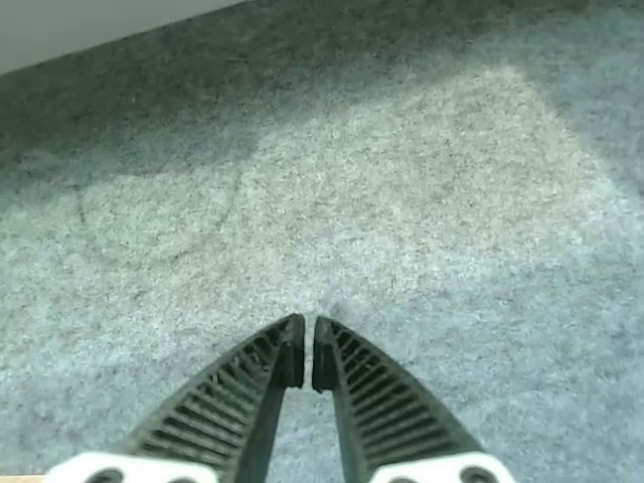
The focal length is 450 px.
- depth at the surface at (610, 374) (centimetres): 18.1
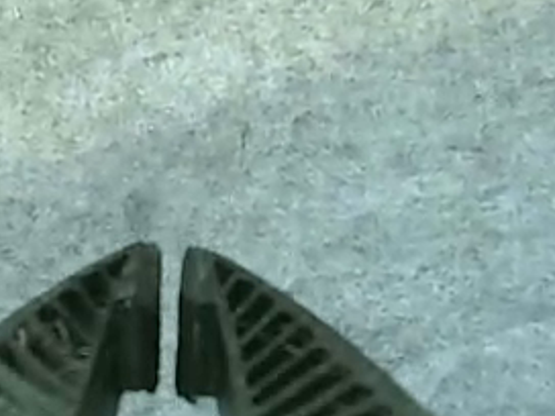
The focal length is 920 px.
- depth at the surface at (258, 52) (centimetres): 22.0
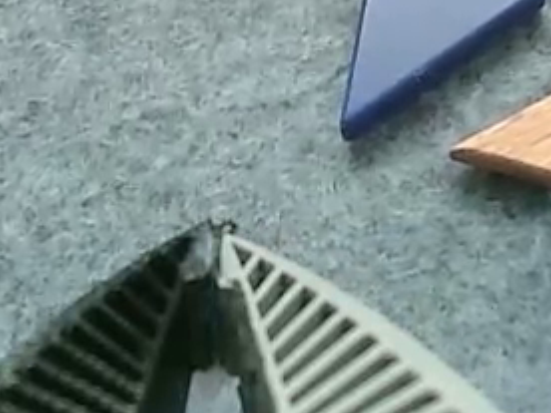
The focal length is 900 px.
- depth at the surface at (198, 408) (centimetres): 16.8
